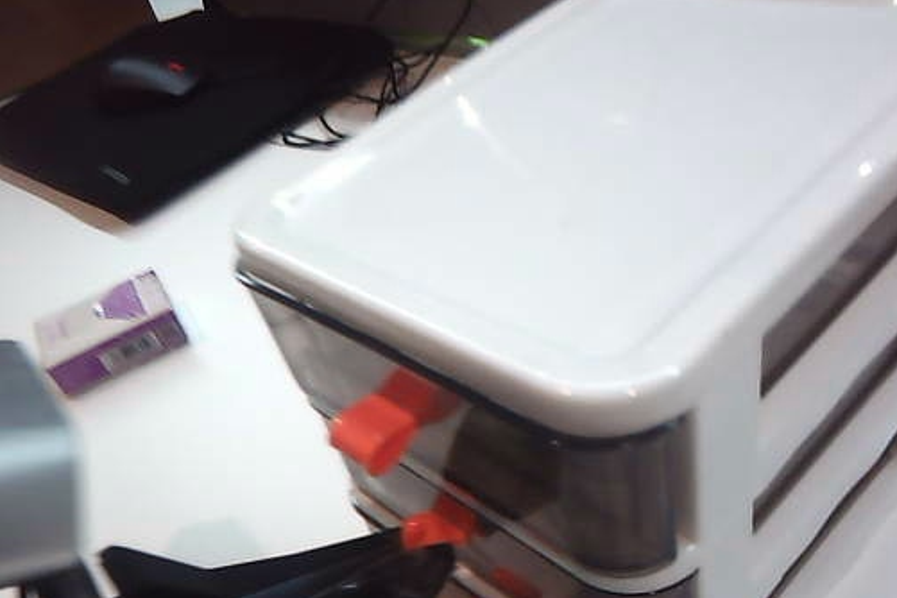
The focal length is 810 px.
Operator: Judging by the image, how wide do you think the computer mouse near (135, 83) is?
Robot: I'd estimate 4.5 cm.
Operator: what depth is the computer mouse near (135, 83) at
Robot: Its depth is about 70.9 cm.
